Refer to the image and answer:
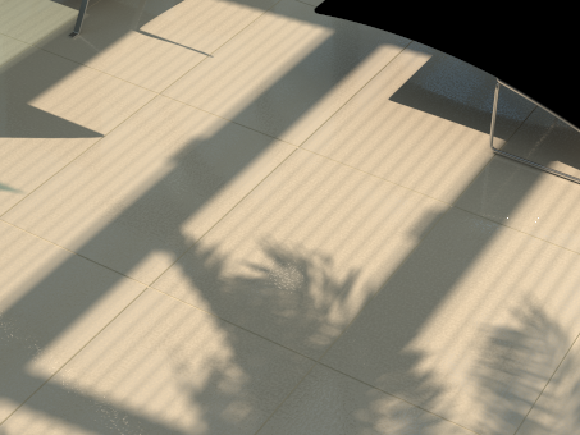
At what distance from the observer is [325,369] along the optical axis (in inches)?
169

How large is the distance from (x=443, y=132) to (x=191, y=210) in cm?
131

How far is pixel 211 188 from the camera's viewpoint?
5.18m

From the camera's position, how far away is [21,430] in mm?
4119

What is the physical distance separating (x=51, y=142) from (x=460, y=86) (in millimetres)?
2028

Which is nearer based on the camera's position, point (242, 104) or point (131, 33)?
point (242, 104)

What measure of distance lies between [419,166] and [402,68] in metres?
0.83

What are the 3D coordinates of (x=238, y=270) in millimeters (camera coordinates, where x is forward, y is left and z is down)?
(4752, 213, 227)

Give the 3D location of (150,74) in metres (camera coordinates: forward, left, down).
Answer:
(5.91, 0.70, -0.71)

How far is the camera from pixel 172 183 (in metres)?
5.22

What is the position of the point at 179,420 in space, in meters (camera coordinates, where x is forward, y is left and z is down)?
(4.13, 0.41, 0.75)

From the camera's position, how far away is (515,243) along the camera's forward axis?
483 cm

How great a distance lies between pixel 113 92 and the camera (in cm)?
579

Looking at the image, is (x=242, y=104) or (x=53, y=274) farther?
(x=242, y=104)

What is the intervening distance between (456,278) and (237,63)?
1.92m

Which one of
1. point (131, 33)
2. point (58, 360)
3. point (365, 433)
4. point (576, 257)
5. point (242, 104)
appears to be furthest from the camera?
point (131, 33)

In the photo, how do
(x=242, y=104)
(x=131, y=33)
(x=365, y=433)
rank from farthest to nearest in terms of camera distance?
(x=131, y=33) > (x=242, y=104) > (x=365, y=433)

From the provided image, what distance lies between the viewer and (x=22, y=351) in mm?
4428

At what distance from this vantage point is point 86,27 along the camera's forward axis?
6.27 metres

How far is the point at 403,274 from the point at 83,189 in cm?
152

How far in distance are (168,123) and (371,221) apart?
1209 millimetres

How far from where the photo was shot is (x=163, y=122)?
5587 millimetres

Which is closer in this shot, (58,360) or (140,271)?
(58,360)
